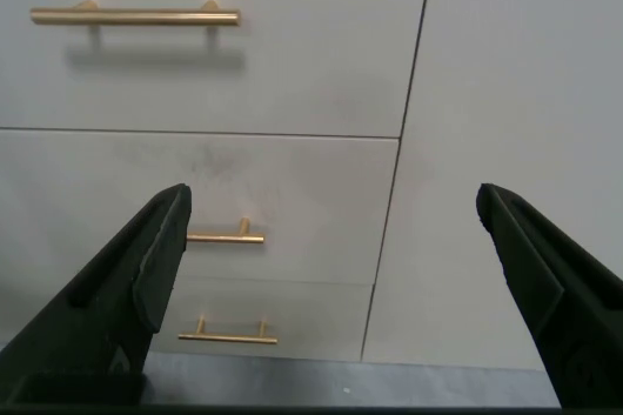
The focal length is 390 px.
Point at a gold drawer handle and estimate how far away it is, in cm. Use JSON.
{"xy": [84, 14], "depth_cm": 24.4}
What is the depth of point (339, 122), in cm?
31.7
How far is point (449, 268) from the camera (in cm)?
45.2
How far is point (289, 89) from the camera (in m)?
0.299
